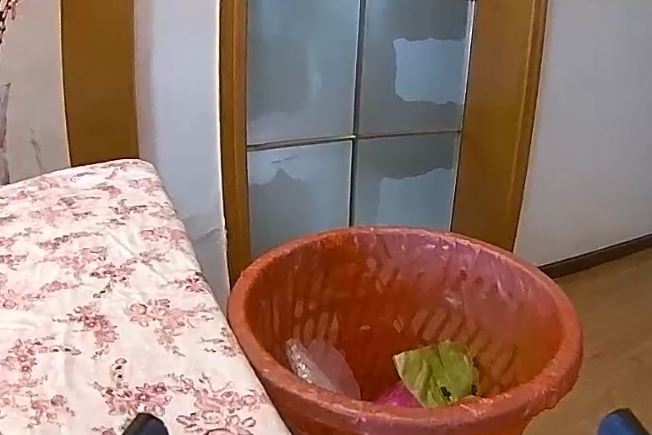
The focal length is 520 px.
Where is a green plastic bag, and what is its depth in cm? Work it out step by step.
Location: (437, 373)
Edge pixels: (404, 384), (475, 366)
Apparent span = √((475 − 404)² + (384 − 366)²) = 73 px
Real span ≈ 7.6 cm
Depth = focal length × real span / apparent span = 520 × 7.6 / 73 = 54.1 cm
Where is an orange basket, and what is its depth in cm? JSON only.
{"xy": [376, 293], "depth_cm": 55.4}
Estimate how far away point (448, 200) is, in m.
2.038
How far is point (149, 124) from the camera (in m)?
1.059
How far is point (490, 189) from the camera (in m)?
1.838
